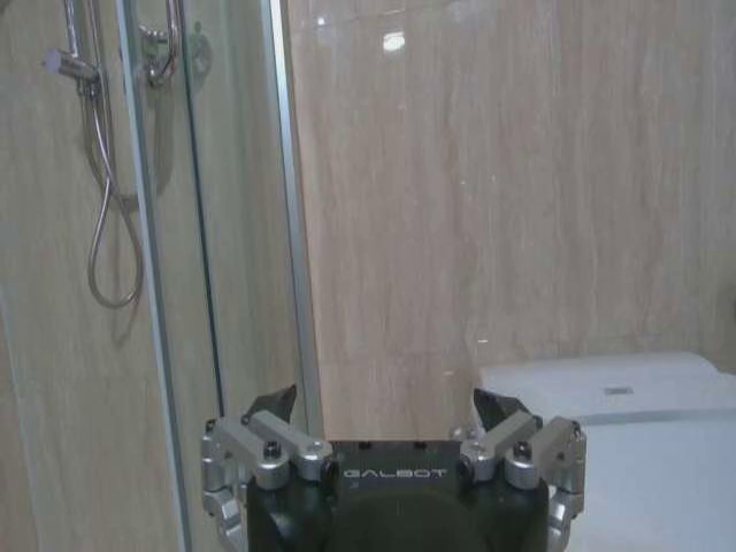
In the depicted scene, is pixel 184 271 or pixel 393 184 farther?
pixel 393 184

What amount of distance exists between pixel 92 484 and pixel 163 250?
0.80 meters

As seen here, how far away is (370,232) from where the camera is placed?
90.7 cm

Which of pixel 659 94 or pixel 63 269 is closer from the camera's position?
pixel 659 94

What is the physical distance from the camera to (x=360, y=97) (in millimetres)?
881

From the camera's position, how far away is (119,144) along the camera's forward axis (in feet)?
2.99

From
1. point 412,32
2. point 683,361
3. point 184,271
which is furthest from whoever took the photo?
point 412,32

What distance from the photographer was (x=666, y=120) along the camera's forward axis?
804 millimetres

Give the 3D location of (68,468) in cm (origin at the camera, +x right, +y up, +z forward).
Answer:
(-81.5, -38.5, 100.6)

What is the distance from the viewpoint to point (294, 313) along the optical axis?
0.87 meters

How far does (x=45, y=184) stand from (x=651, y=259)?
149.0cm

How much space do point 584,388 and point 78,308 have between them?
1.19 metres

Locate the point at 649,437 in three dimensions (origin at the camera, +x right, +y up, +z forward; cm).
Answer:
(39.6, -16.8, 51.9)

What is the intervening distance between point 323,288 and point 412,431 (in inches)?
13.45

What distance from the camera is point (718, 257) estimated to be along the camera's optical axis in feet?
2.67

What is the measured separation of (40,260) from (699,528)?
143.2cm

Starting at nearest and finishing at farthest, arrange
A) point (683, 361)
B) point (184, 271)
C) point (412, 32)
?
1. point (184, 271)
2. point (683, 361)
3. point (412, 32)

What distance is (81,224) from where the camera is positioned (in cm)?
95.4

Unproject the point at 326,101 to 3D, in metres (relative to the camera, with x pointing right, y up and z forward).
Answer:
(-0.104, 0.321, 0.894)

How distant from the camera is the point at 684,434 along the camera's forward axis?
0.51m

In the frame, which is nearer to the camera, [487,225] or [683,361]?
[683,361]

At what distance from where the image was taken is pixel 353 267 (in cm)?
91.7

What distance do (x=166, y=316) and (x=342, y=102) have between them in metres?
0.56
